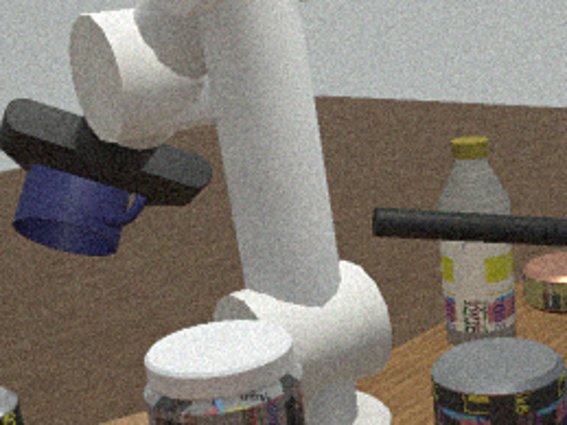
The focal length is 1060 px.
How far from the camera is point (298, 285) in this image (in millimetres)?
652

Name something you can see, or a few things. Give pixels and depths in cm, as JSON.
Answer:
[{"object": "bottle", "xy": [476, 266], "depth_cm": 85.4}, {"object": "mug", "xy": [73, 209], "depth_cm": 93.8}]

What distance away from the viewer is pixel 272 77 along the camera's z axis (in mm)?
632

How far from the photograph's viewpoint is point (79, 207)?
3.085 ft

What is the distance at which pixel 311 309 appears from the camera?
25.77 inches

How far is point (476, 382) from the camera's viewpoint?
545 mm
